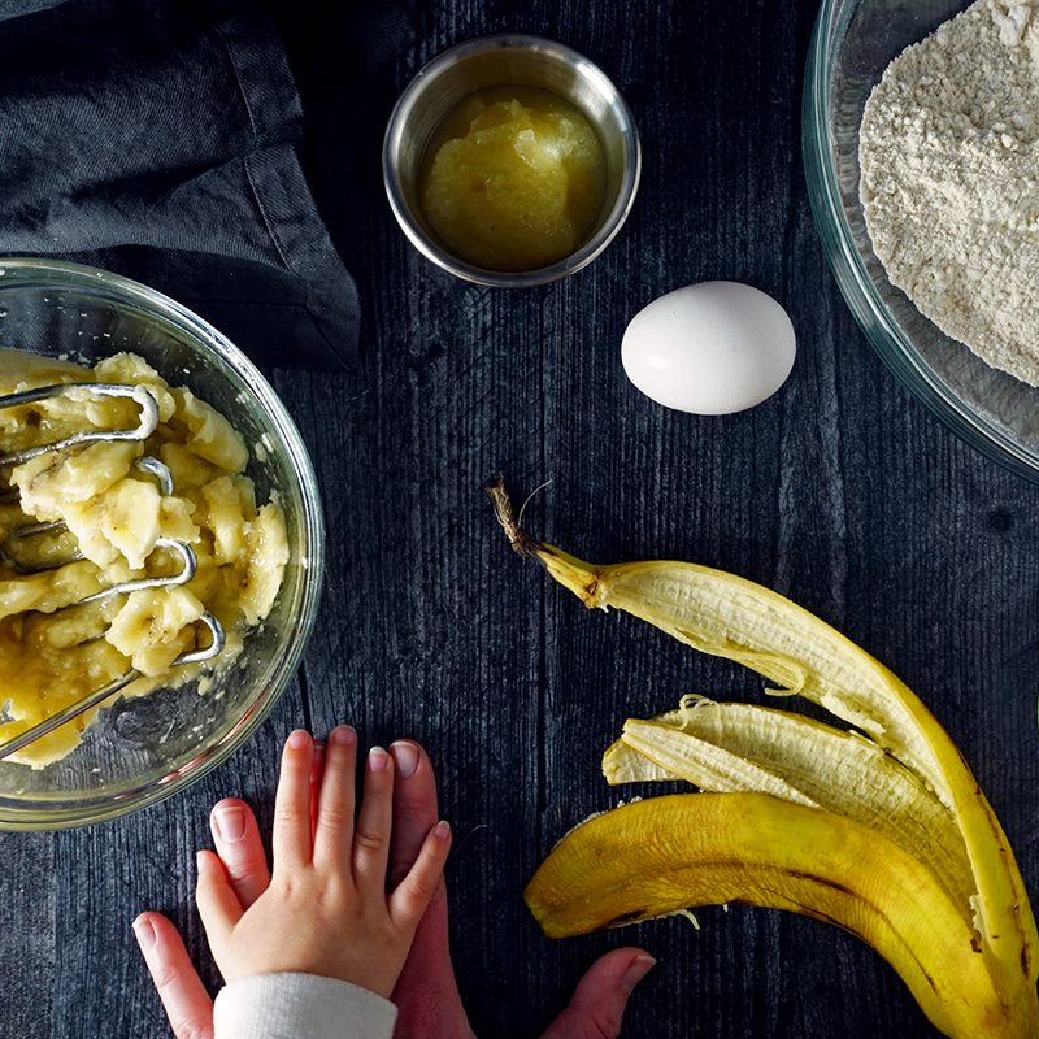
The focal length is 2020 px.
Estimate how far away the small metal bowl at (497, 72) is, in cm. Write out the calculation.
Edge pixels: (383, 160), (641, 160)
Physical size ≈ 8.4 cm
Apparent size = 641 − 383 = 258 px
Distance from the camera = focal length × physical size / apparent size = 2020 × 8.4 / 258 = 65.8 cm
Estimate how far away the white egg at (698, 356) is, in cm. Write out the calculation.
Edge pixels: (620, 348), (797, 348)
Physical size ≈ 5.8 cm
Apparent size = 797 − 620 = 177 px
Distance from the camera = focal length × physical size / apparent size = 2020 × 5.8 / 177 = 66.2 cm
